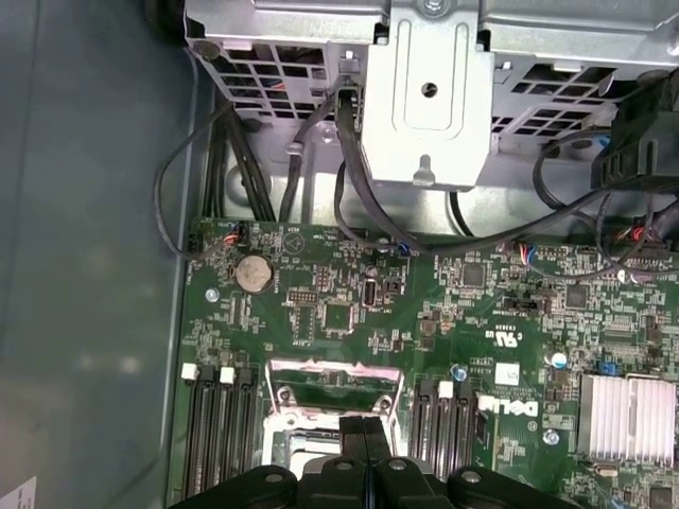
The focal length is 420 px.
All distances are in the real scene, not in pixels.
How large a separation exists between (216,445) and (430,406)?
120mm

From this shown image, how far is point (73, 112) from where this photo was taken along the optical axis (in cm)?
14.0

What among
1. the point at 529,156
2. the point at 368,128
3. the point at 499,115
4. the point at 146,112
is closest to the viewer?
the point at 368,128

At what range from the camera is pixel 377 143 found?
158 millimetres

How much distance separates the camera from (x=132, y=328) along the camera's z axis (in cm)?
19.0

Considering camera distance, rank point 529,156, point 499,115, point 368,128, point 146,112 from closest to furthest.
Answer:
point 368,128
point 146,112
point 499,115
point 529,156

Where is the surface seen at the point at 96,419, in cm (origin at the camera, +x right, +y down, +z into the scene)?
(-9.7, 6.4, 16.7)

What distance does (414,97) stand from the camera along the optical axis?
0.518 feet

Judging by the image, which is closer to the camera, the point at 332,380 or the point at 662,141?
the point at 662,141

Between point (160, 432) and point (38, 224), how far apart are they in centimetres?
14.5

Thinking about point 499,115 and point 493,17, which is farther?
point 499,115

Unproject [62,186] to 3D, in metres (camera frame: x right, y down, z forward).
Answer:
(-0.090, -0.024, 0.137)

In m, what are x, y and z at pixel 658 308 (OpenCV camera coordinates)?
(0.179, 0.027, 0.232)

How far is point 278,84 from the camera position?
20.4 cm

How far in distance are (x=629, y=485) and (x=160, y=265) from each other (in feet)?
0.913

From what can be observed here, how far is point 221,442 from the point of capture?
233mm

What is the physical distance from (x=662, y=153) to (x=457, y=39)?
9.0 centimetres

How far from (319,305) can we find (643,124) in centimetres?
17.0

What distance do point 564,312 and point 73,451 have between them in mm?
242

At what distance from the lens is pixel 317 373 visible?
0.236m

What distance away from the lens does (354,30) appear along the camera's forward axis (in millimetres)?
162

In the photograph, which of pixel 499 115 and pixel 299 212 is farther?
pixel 299 212

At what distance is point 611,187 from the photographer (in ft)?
0.611
